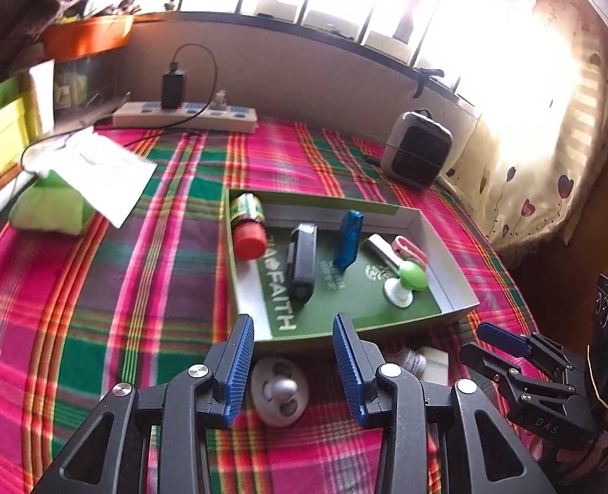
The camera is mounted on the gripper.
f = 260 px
> Quick one: the spot at pixel (462,440) or the spot at pixel (335,274), which is farther out from the camera?
spot at pixel (335,274)
> What is the true 3D distance from the plaid bench at (123,262) to the grey pod at (279,391), in inches? Just the number.
6.3
> which one is more distant the grey pod at (279,391) or the plaid bench at (123,262)
plaid bench
> distance camera the spot at pixel (73,263)
Answer in inches. Just the number.
6.2
> If I'm looking through this camera, how far away is the spot at pixel (493,238), in inches? Just the number.
21.1
